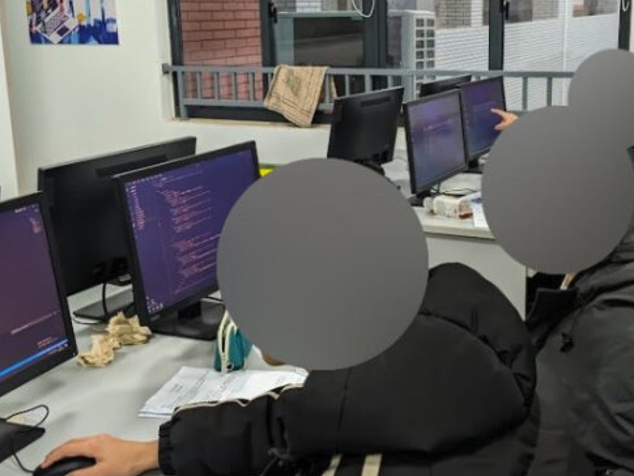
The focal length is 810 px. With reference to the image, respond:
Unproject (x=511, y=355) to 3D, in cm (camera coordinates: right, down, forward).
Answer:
(21, 13, 87)

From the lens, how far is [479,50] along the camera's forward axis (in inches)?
159

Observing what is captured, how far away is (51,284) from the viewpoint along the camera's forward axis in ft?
5.20

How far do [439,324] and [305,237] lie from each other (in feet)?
1.23

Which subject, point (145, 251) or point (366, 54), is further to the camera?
point (366, 54)

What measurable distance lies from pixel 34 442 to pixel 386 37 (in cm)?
323

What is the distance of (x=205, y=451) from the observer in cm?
119

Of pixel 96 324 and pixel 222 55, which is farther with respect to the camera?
pixel 222 55

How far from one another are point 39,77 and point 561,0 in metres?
3.08

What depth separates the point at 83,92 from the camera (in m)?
4.86

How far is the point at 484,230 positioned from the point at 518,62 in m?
1.45

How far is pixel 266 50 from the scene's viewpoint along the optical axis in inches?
178

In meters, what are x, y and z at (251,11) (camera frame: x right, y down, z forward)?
(-0.38, -1.32, 4.65)

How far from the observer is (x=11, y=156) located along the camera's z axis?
4.69 m

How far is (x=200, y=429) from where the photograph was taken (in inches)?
47.6

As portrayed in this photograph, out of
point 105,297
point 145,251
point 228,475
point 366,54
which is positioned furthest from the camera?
point 366,54

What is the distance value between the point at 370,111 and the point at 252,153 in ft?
3.80

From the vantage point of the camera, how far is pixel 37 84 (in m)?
4.97

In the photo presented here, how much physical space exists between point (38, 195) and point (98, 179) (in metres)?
0.50

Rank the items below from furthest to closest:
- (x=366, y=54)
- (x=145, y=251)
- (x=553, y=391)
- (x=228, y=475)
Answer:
(x=366, y=54) → (x=145, y=251) → (x=228, y=475) → (x=553, y=391)

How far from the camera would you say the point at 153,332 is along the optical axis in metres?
1.98

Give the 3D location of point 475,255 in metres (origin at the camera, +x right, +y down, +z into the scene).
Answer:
(0.59, 0.06, 3.01)

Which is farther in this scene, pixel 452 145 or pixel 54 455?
pixel 452 145
